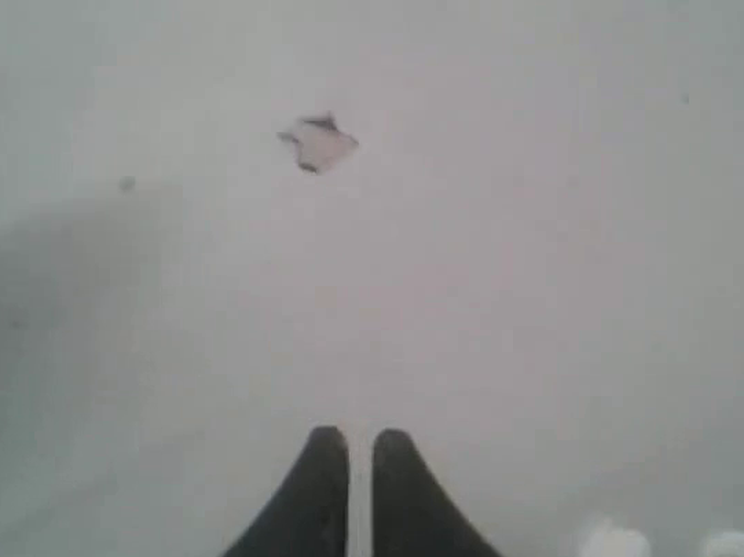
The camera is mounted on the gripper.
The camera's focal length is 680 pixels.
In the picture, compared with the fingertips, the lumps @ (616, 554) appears lower.
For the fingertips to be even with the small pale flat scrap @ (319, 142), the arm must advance 14.1 centimeters.
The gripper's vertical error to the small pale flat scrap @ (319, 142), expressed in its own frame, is 4.1 centimeters up.
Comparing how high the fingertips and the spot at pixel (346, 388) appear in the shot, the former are lower.
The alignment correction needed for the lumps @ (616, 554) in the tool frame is 7.9 centimeters right and 7.2 centimeters down.
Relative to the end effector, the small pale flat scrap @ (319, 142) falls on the left.
